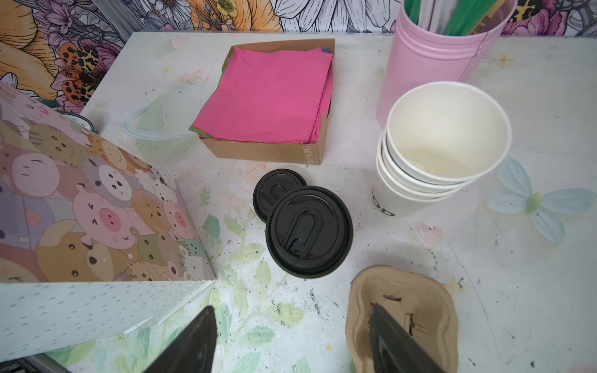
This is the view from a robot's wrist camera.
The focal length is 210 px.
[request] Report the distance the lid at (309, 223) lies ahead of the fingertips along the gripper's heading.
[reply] Roughly 10.8 cm.
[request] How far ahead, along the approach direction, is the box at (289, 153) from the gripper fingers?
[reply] Roughly 27.5 cm.
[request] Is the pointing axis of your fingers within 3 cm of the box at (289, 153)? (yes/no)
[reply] Yes.
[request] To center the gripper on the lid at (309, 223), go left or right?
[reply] Right.
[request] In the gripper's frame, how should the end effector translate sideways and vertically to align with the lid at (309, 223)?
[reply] Right: 1.5 cm, down: 2.6 cm.
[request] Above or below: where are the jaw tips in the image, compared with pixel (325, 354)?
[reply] Above.
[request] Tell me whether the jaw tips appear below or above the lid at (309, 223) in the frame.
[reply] Below.
